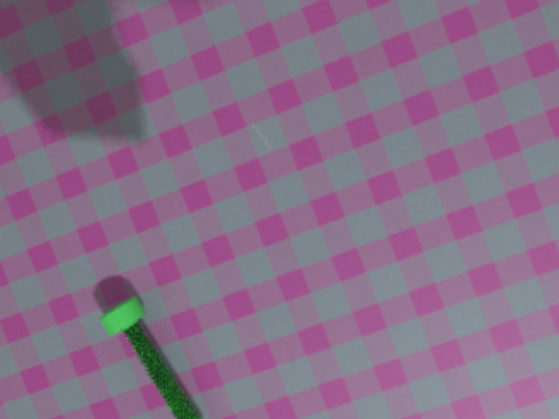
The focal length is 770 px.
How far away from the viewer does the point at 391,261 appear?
0.204 m

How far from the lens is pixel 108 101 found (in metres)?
0.209

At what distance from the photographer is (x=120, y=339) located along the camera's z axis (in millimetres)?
213

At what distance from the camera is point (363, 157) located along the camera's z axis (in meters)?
0.203

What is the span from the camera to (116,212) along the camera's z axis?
211 millimetres

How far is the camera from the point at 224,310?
0.686 ft

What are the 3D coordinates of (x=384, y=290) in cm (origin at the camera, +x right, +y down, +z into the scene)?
(2.8, 2.1, 20.4)

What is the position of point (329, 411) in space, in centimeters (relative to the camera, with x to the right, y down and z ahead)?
(1.4, 5.5, 20.8)

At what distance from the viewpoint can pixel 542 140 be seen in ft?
0.650

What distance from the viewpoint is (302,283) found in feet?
0.678
